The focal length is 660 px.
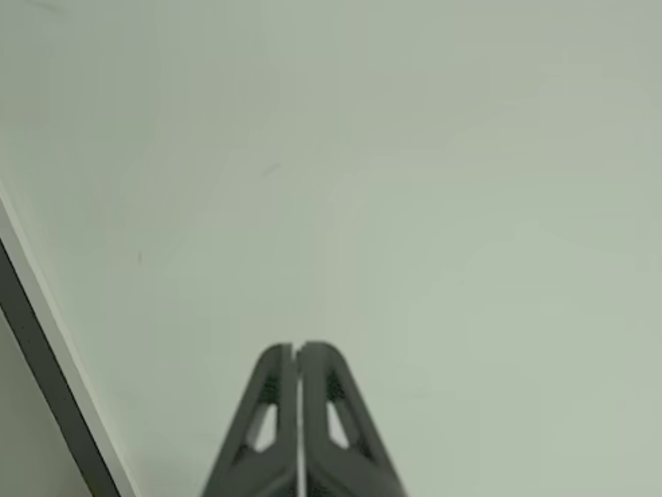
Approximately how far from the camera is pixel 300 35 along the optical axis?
65.2cm

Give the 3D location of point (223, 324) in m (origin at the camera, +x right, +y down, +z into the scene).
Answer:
(-0.129, 0.092, 0.782)

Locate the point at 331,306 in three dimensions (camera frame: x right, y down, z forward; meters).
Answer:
(0.000, 0.069, 0.768)

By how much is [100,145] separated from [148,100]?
2.98 inches

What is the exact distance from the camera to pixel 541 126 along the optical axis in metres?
0.679

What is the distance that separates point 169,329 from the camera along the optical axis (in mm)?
789

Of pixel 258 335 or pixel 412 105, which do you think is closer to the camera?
pixel 412 105

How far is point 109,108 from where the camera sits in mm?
684

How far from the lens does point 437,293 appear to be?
2.480ft

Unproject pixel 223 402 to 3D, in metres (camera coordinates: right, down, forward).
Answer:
(-0.138, 0.199, 0.826)

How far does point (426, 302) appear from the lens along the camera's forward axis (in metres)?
0.762

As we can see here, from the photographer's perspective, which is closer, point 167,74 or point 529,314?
point 167,74

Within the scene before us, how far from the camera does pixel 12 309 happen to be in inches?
30.63

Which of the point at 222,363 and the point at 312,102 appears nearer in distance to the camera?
the point at 312,102

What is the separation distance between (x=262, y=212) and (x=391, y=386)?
27.2 centimetres

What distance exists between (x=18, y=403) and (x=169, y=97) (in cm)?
42.7

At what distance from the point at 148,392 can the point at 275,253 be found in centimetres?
26.7

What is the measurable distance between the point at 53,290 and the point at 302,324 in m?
0.306

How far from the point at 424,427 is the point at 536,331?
0.617 feet

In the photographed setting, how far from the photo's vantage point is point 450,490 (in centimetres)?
87.2

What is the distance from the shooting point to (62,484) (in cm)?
83.7
